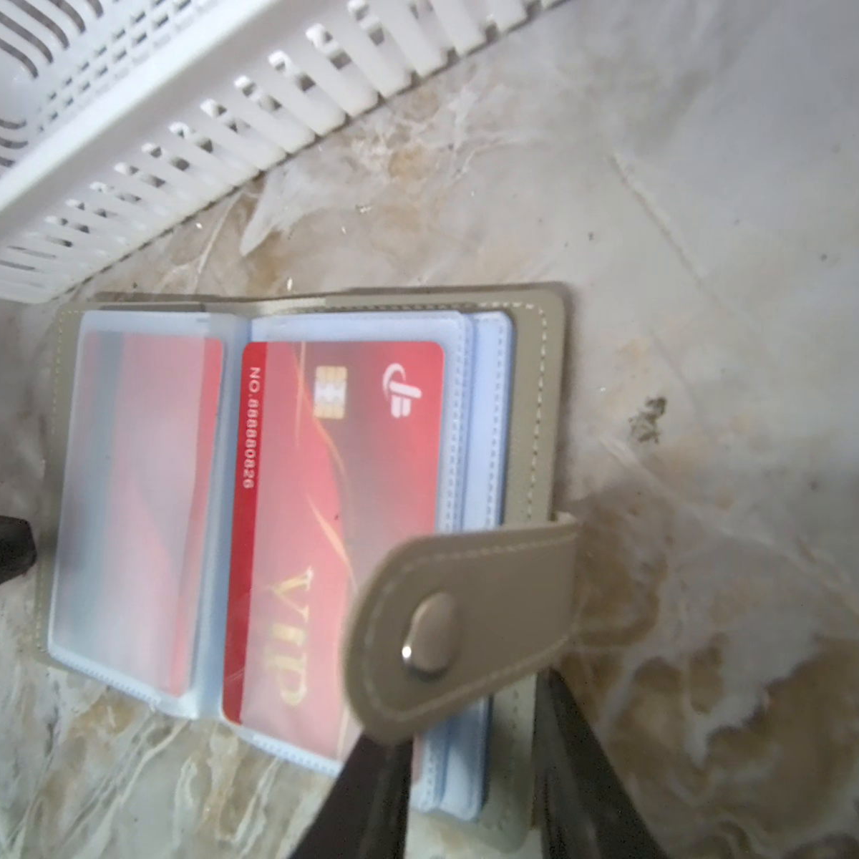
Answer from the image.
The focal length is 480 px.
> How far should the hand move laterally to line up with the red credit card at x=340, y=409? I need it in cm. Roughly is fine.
3 left
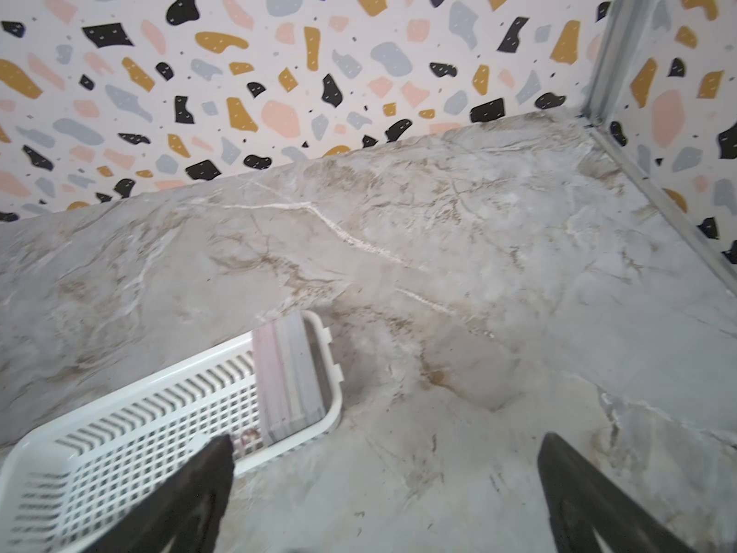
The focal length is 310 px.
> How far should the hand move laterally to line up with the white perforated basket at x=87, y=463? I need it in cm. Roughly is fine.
27 left
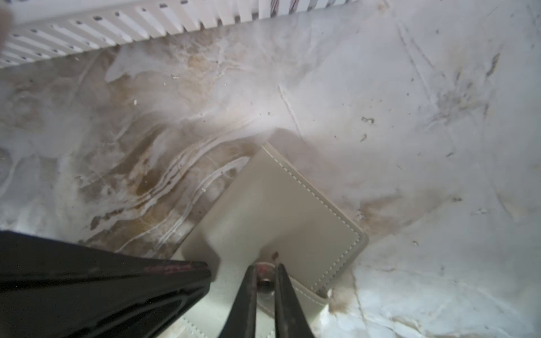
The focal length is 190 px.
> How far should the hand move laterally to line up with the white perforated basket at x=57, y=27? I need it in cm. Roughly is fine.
9 left
